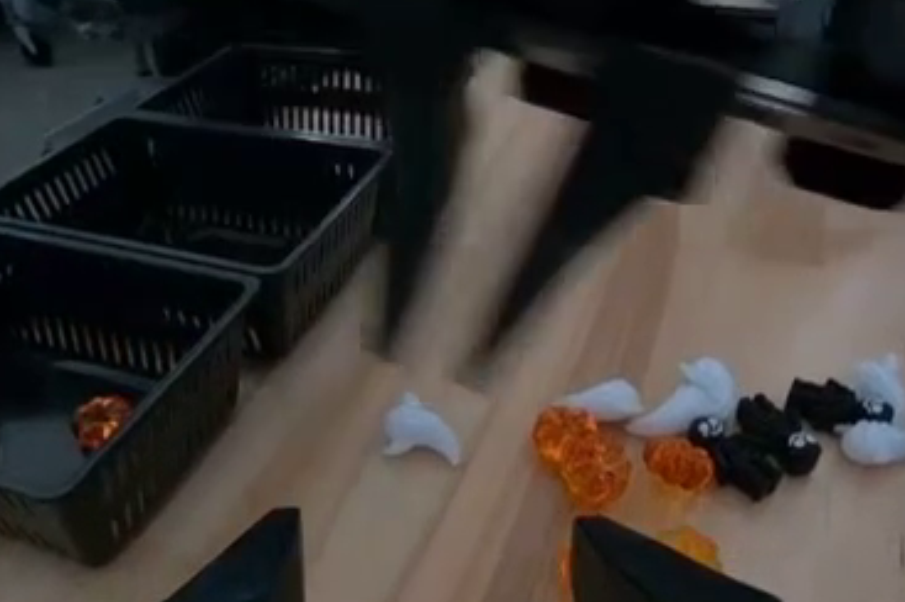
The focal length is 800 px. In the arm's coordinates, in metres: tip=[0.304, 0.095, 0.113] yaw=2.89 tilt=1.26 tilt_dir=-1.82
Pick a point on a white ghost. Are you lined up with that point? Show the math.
White ghost: pixel (413, 425)
Where the gripper would land if lowered vertically: below the image
Error right in the image ~ -0.011 m
Error up in the image ~ 0.150 m
Image right, in the arm's axes = (cos(yaw), sin(yaw)) = (cos(2.89), sin(2.89)) = (-0.969, 0.249)
Image up, in the arm's axes = (-sin(yaw), cos(yaw)) = (-0.249, -0.969)
Move = error right * image right + error up * image up = -0.011 * (-0.969, 0.249) + 0.150 * (-0.249, -0.969) = (-0.027, -0.148) m
Target = tip + move = (0.304, 0.095) + (-0.027, -0.148) = (0.277, -0.053) m
Distance to move = sqrt((-0.027)**2 + (-0.148)**2) = 0.150 m
Lined up (within 0.02 m)? 0.150 >= 0.02, so no
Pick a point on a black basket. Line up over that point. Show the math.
Black basket: pixel (18, 324)
Where the gripper would land if lowered vertically: below the image
Error right in the image ~ -0.178 m
Error up in the image ~ 0.217 m
Image right, in the arm's axes = (cos(yaw), sin(yaw)) = (cos(2.89), sin(2.89)) = (-0.969, 0.249)
Image up, in the arm's axes = (-sin(yaw), cos(yaw)) = (-0.249, -0.969)
Move = error right * image right + error up * image up = -0.178 * (-0.969, 0.249) + 0.217 * (-0.249, -0.969) = (0.118, -0.255) m
Target = tip + move = (0.304, 0.095) + (0.118, -0.255) = (0.422, -0.160) m
Distance to move = sqrt(0.118**2 + (-0.255)**2) = 0.281 m
Lined up before the move (within 0.02 m)? 0.281 >= 0.02, so no
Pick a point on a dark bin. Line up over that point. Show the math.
Dark bin: pixel (292, 90)
Where the gripper would land if lowered vertically: below the image
Error right in the image ~ -0.080 m
Error up in the image ~ 0.418 m
Image right, in the arm's axes = (cos(yaw), sin(yaw)) = (cos(2.89), sin(2.89)) = (-0.969, 0.249)
Image up, in the arm's axes = (-sin(yaw), cos(yaw)) = (-0.249, -0.969)
Move = error right * image right + error up * image up = -0.080 * (-0.969, 0.249) + 0.418 * (-0.249, -0.969) = (-0.027, -0.425) m
Target = tip + move = (0.304, 0.095) + (-0.027, -0.425) = (0.277, -0.330) m
Distance to move = sqrt((-0.027)**2 + (-0.425)**2) = 0.426 m
Lined up before the move (within 0.02 m)? 0.426 >= 0.02, so no
